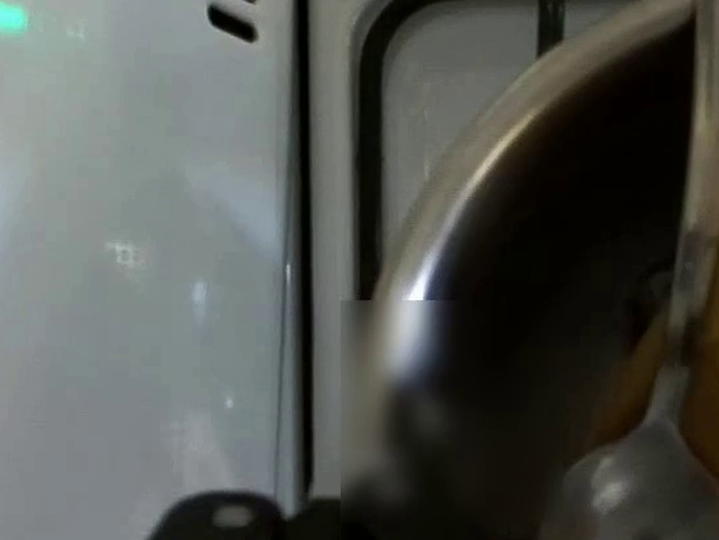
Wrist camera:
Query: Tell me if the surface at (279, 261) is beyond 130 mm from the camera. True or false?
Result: true
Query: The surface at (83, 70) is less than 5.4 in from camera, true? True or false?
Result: false
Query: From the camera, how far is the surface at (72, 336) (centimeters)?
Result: The depth is 21.5 cm.
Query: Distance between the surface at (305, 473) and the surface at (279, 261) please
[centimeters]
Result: About 6.8 cm apart.
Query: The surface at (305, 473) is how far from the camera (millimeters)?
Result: It's 302 mm away.
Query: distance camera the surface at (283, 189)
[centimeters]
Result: I'd estimate 28.9 cm.
